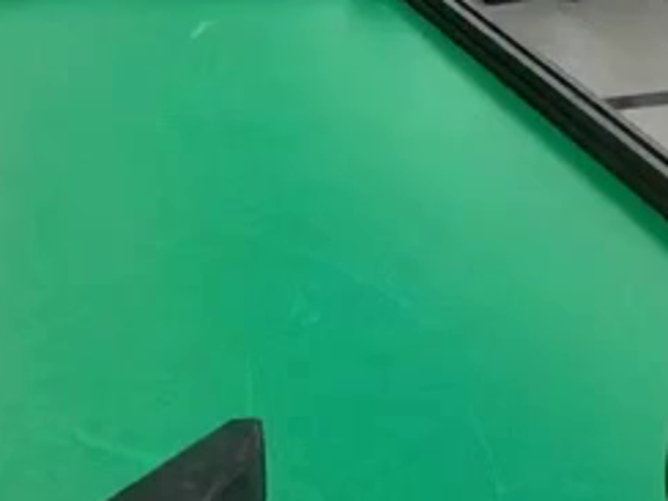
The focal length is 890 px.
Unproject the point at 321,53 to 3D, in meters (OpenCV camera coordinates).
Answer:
(-0.006, -0.103, 0.474)

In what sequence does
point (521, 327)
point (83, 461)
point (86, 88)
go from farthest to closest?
point (86, 88) → point (521, 327) → point (83, 461)

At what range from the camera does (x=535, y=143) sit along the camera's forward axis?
43.4cm

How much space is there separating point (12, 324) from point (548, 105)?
287 mm

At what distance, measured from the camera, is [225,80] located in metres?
0.434

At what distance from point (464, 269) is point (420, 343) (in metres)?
0.049

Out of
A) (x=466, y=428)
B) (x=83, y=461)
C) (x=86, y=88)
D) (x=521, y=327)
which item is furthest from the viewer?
(x=86, y=88)

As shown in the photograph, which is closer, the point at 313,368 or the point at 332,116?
the point at 313,368

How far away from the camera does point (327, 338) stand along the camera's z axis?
12.02 inches

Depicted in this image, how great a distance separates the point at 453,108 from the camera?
1.472 ft

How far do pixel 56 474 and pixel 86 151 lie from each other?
0.536 ft

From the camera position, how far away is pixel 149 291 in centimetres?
30.9

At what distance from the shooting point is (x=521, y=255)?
0.361 meters

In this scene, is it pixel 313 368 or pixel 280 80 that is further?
pixel 280 80

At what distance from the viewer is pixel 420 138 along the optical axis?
42.1 cm

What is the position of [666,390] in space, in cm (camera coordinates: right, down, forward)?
(11.9, 5.0, 31.0)

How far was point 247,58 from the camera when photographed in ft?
1.495

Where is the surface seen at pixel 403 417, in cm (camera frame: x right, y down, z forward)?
(2.3, 5.3, 28.2)

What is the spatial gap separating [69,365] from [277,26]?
0.889 ft

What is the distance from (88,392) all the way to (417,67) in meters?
0.277

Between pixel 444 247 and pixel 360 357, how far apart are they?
0.076 metres

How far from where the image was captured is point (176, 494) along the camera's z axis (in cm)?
8.1

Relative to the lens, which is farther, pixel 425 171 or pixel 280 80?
pixel 280 80
